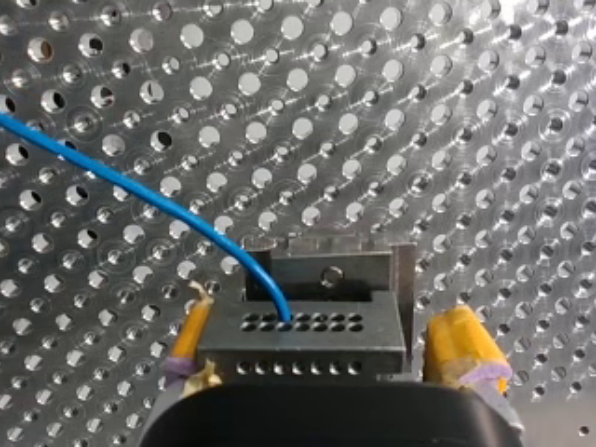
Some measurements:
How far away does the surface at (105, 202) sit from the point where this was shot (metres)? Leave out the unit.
0.250

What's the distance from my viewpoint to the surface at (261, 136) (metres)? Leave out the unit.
0.241

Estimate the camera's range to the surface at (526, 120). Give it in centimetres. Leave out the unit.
24.2

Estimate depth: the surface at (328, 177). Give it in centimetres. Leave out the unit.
24.6

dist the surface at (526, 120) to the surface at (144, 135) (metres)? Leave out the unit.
0.163

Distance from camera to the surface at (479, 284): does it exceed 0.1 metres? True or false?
true

